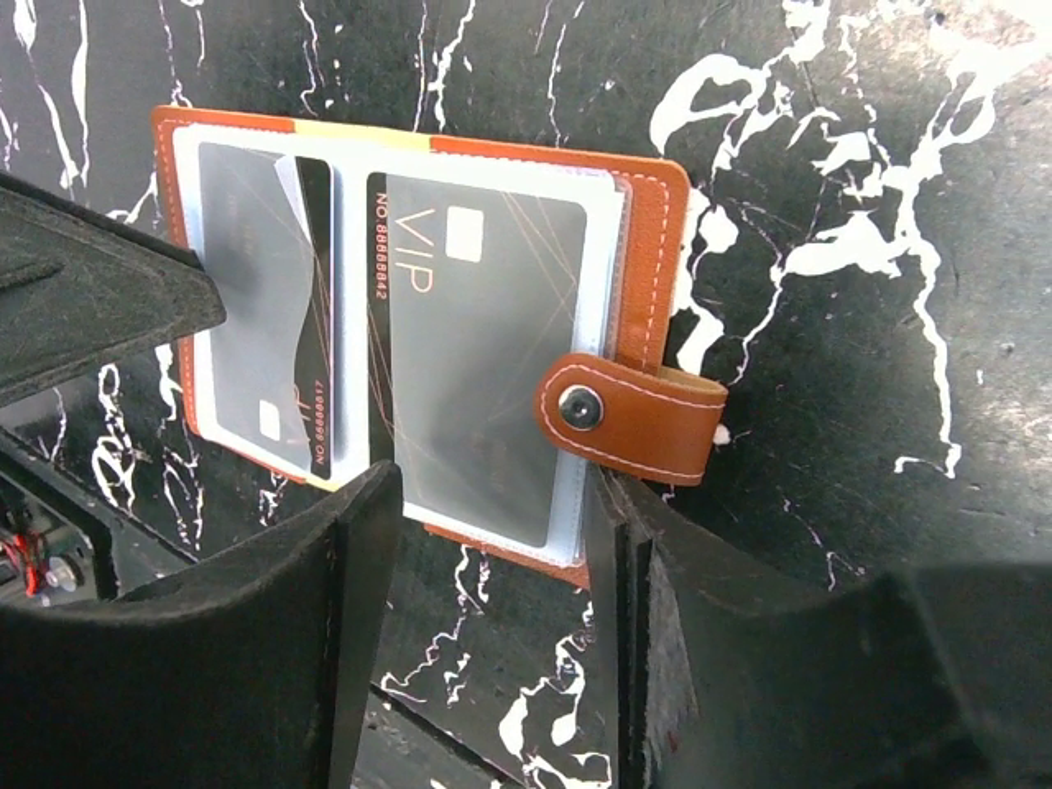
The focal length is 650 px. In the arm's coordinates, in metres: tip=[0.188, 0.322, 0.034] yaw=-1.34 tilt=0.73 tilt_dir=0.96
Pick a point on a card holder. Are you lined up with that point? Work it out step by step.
Card holder: pixel (651, 431)
Where the gripper would land if lowered vertically: (512, 458)
Error right in the image ≈ 0.035 m
Error up in the image ≈ 0.017 m
Image right, in the arm's axes = (cos(yaw), sin(yaw)) = (cos(-1.34), sin(-1.34)) = (0.229, -0.973)
Image up, in the arm's axes = (-sin(yaw), cos(yaw)) = (0.973, 0.229)
Move = error right × image right + error up × image up = 0.035 × (0.229, -0.973) + 0.017 × (0.973, 0.229) = (0.025, -0.030) m
Goal = tip + move = (0.188, 0.322) + (0.025, -0.030) = (0.213, 0.292) m
Distance to move = √(0.025² + (-0.030)²) = 0.039 m
Lined up (within 0.02 m)? 0.039 ≥ 0.02, so no
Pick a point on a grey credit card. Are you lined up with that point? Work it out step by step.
Grey credit card: pixel (472, 267)
Where the gripper would land if lowered vertically: (512, 458)
Error right in the image ≈ -0.010 m
Error up in the image ≈ 0.045 m
Image right, in the arm's axes = (cos(yaw), sin(yaw)) = (cos(-1.34), sin(-1.34)) = (0.229, -0.973)
Image up, in the arm's axes = (-sin(yaw), cos(yaw)) = (0.973, 0.229)
Move = error right × image right + error up × image up = -0.010 × (0.229, -0.973) + 0.045 × (0.973, 0.229) = (0.041, 0.020) m
Goal = tip + move = (0.188, 0.322) + (0.041, 0.020) = (0.229, 0.342) m
Distance to move = √(0.041² + 0.020²) = 0.046 m
Lined up (within 0.02 m)? 0.046 ≥ 0.02, so no
